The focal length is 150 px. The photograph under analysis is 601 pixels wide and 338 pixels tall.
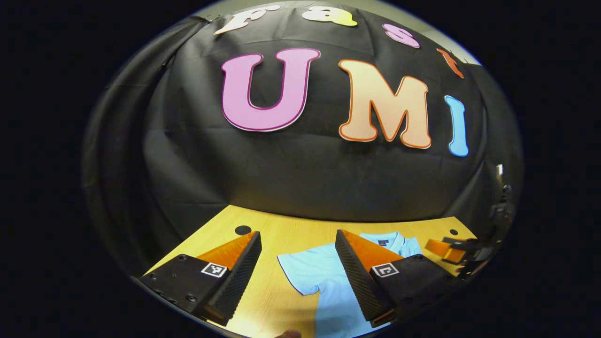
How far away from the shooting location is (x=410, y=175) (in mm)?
398

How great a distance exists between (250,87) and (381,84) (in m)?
0.379

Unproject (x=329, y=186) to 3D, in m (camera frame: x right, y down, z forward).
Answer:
(0.088, 0.050, 0.446)

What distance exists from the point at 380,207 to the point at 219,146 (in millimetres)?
586

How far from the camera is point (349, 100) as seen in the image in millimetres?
345

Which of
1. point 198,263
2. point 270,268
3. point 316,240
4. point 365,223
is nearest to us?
point 198,263

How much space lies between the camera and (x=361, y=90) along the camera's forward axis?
33.0 cm

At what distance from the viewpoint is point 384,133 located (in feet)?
1.190

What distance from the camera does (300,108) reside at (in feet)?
1.178

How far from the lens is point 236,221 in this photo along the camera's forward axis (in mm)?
448

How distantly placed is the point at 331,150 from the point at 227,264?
1.243ft

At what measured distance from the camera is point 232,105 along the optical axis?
37.1cm

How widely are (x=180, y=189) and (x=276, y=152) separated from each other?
1.507ft

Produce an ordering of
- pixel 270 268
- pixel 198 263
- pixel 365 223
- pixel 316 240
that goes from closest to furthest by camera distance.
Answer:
pixel 198 263, pixel 270 268, pixel 316 240, pixel 365 223

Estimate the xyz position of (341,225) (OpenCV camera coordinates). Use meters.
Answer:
(0.138, 0.205, 0.465)

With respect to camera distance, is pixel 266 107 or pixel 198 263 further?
pixel 266 107

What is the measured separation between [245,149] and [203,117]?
0.674ft

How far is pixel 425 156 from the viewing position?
1.199 ft

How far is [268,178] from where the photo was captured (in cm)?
45.6

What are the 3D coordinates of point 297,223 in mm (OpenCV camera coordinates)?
(-9, 195, 472)

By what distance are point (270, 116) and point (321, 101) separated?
0.478 feet

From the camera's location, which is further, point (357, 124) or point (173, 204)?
point (173, 204)
